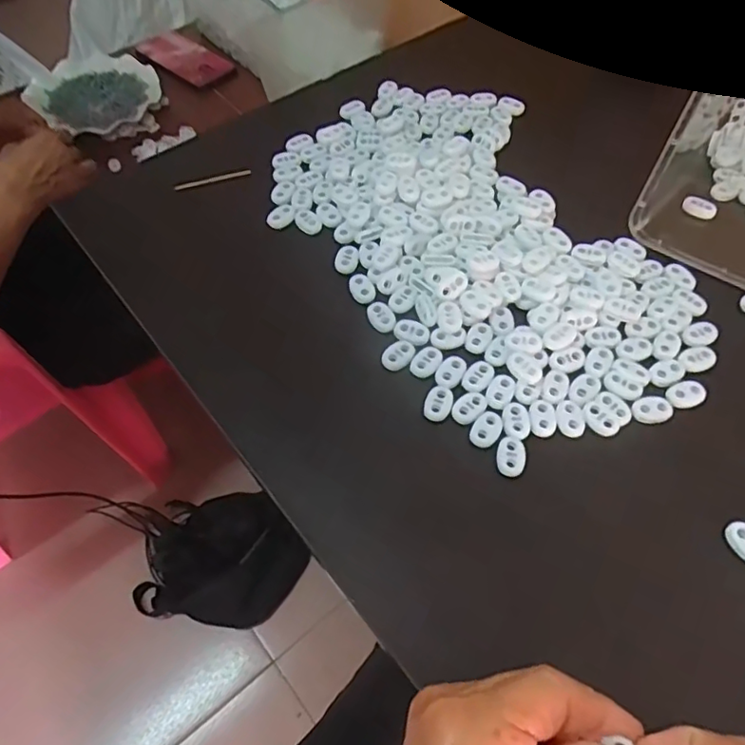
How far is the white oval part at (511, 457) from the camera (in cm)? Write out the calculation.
Opposite edges: (511, 437), (511, 478)
Real size ~ 2.3 cm
Size in the image = 478 - 437 = 41 px
Focal length ~ 580 px
Depth = focal length * real size / size in the image = 580 * 2.3 / 41 = 32.5 cm
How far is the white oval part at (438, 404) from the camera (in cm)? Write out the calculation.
Opposite edges: (438, 385), (438, 422)
Real size ~ 2.1 cm
Size in the image = 422 - 385 = 37 px
Depth = focal length * real size / size in the image = 580 * 2.1 / 37 = 32.9 cm
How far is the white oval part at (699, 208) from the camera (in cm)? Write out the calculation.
Opposite edges: (682, 202), (716, 213)
Real size ~ 2.6 cm
Size in the image = sqrt((716 - 682)**2 + (213 - 202)**2) = 36 px
Depth = focal length * real size / size in the image = 580 * 2.6 / 36 = 41.9 cm
